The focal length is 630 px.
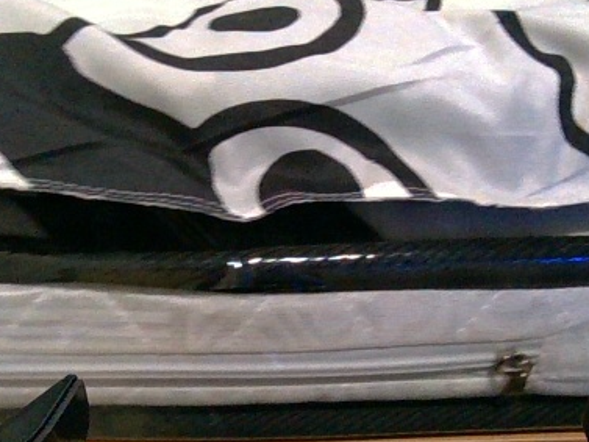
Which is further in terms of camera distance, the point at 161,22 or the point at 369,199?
the point at 161,22

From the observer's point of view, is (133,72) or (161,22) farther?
(161,22)

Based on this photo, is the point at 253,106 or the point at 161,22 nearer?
the point at 253,106

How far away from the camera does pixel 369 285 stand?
19.9cm

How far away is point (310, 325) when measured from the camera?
7.93 inches

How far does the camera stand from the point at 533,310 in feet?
0.68

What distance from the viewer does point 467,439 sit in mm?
219

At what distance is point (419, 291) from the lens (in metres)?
0.20

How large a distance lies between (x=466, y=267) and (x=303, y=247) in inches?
2.11

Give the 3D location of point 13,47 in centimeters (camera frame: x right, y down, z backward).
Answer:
(-9.2, -5.6, -20.5)

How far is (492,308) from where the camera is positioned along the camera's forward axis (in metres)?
0.21

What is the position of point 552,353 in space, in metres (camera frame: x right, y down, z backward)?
(0.088, 0.046, -0.212)

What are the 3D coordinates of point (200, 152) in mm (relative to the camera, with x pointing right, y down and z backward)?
(-29, -21, -194)

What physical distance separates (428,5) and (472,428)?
0.21 meters

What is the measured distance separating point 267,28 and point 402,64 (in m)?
0.05

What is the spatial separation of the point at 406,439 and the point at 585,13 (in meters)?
0.16

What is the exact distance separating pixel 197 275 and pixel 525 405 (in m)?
0.12

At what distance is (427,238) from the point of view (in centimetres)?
21.1

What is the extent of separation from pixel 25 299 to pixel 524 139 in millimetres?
169

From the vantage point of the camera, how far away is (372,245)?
0.662 feet

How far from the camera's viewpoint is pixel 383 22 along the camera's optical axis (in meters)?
0.22
